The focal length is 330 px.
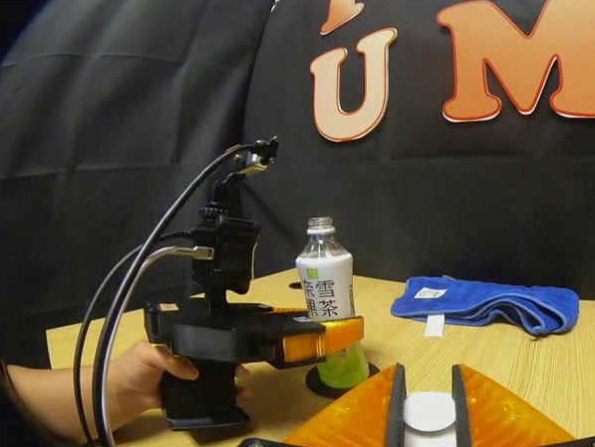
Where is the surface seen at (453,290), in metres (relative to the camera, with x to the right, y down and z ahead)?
(0.284, 0.145, 0.528)

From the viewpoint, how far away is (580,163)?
1.139 feet

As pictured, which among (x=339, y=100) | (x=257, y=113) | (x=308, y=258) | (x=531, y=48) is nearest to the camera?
(x=308, y=258)

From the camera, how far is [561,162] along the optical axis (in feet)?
1.229

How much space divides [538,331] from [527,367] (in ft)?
0.299

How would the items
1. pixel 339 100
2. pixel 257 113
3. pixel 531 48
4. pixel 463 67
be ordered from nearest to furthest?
1. pixel 531 48
2. pixel 463 67
3. pixel 339 100
4. pixel 257 113

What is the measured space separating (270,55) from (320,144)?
1.786 feet

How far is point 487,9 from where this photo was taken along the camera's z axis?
42.5 cm

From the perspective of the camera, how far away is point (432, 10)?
533 mm

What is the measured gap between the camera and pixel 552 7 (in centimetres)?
31.3

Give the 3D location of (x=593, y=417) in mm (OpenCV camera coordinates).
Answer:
(246, 218, 146)

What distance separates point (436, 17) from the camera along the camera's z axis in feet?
1.729

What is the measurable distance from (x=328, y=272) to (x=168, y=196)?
772 millimetres

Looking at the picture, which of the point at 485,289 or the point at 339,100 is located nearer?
the point at 485,289

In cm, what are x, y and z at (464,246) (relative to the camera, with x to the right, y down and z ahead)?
(31.9, 5.2, 55.1)

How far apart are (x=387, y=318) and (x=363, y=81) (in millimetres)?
606

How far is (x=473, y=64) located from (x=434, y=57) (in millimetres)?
98

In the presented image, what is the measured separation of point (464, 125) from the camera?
50.9cm

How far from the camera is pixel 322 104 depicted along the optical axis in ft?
2.655

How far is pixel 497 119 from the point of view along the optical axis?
1.494 ft

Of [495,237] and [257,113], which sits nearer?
[495,237]

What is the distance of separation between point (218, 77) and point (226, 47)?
162 mm

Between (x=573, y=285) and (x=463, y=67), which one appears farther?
(x=463, y=67)
